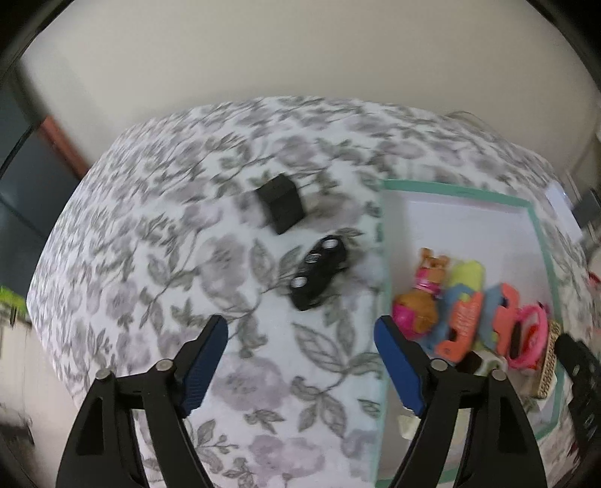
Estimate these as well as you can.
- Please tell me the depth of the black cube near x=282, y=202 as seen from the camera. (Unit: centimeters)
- 21.9 centimeters
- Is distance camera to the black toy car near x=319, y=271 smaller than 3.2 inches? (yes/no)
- no
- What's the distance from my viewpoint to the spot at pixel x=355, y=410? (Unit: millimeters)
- 162 millimeters
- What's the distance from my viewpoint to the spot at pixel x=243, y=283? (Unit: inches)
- 9.0 inches
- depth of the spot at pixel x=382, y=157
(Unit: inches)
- 10.9 inches
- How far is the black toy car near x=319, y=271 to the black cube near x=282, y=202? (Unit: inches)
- 3.0 inches
